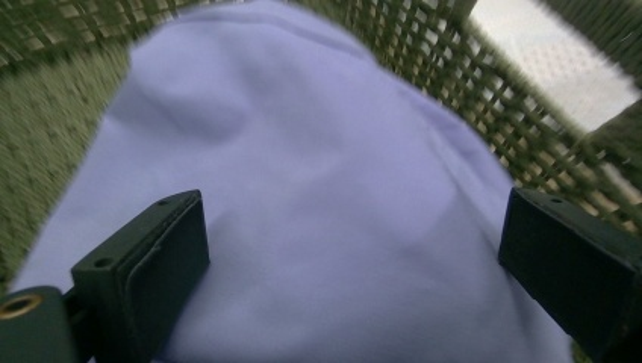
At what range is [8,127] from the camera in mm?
188

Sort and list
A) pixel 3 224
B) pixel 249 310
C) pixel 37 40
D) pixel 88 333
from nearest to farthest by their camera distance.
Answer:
pixel 88 333
pixel 249 310
pixel 3 224
pixel 37 40

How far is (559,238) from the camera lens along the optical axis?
73 mm

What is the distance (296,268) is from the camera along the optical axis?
86 millimetres

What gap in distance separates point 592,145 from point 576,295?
99 mm

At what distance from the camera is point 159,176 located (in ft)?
0.34

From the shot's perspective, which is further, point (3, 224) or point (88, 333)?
point (3, 224)

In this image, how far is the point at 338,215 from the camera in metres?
0.09

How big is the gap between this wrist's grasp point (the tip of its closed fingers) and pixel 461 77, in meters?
0.12

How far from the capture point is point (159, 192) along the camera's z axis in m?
0.10

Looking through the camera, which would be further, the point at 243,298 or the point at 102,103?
the point at 102,103

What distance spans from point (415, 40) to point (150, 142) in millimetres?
165

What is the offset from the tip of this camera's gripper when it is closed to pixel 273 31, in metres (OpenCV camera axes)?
(-0.029, -0.067, 0.016)

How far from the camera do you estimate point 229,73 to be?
0.13m

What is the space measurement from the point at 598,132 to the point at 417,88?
0.11 metres

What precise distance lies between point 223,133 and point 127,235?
0.165 ft

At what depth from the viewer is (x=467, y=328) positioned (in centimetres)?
8.3

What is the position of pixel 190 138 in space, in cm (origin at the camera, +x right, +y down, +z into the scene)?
(-4.3, -1.4, 10.8)

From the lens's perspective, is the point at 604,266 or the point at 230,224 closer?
the point at 604,266

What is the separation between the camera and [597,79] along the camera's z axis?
0.868 ft

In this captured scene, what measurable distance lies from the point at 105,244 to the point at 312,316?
49mm

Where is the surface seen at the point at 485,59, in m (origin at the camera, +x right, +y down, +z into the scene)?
(0.083, -0.062, 0.165)

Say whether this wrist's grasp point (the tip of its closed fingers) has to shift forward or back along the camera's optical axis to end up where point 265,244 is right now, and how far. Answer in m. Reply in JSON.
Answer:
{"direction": "back", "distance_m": 0.024}

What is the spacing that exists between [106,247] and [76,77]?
20.0 centimetres

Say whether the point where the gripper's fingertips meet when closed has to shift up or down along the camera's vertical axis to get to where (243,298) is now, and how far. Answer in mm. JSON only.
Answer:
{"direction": "down", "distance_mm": 23}

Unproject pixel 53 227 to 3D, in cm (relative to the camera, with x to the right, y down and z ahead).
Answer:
(-8.2, 1.4, 9.9)

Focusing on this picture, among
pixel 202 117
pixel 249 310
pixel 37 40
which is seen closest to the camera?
pixel 249 310
